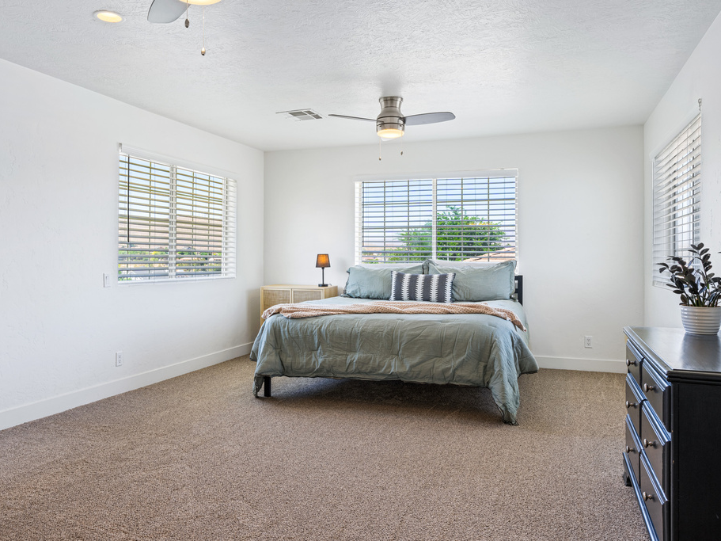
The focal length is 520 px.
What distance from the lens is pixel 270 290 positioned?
5.86 metres

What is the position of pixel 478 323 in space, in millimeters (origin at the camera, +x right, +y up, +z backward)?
(818, -368, -3593)

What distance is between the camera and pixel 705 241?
301cm

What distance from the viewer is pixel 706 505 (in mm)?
1541

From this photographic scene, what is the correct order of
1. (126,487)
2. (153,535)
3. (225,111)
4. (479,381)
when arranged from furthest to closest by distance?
1. (225,111)
2. (479,381)
3. (126,487)
4. (153,535)

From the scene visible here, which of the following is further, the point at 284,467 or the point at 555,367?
the point at 555,367

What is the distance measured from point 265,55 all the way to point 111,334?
2544 mm

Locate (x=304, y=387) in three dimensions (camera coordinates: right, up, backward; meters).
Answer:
(-0.48, -1.00, -4.39)

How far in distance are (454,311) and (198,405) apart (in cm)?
206

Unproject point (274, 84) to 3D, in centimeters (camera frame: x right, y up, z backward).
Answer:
(-65, 140, -386)

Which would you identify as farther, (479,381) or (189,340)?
(189,340)

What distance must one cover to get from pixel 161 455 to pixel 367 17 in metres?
2.66

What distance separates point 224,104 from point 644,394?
3.75 m

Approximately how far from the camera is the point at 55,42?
3.09m

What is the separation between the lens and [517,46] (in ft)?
10.4

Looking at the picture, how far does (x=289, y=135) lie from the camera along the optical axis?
543 cm

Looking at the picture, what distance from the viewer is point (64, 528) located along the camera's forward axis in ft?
6.78

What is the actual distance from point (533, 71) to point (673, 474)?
2.87 metres

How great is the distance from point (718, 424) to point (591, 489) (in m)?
1.08

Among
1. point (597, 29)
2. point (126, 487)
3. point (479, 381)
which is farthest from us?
point (479, 381)

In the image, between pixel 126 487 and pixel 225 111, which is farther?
pixel 225 111

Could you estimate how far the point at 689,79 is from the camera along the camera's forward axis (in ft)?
10.9

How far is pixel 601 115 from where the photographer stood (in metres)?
4.69
